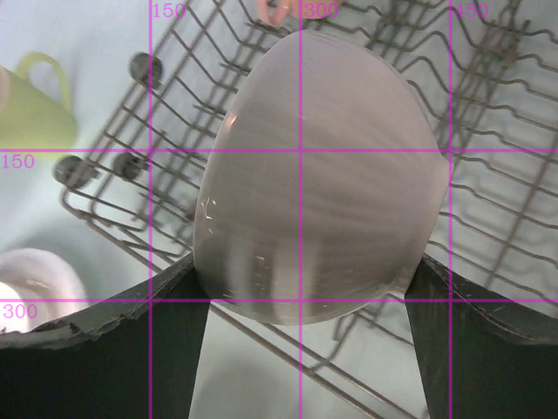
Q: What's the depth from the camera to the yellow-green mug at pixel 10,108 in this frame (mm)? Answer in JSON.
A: {"value_mm": 392}
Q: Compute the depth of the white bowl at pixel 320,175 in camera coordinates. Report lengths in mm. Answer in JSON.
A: {"value_mm": 104}
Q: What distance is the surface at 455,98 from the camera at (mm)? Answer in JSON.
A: {"value_mm": 353}
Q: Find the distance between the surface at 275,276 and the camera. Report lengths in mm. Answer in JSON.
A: {"value_mm": 114}
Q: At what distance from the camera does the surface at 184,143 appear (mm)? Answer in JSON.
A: {"value_mm": 434}
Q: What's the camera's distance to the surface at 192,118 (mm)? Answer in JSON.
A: {"value_mm": 440}
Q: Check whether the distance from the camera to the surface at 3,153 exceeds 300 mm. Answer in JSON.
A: {"value": true}
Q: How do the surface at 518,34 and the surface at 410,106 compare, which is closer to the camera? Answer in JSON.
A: {"value": "surface at 410,106"}
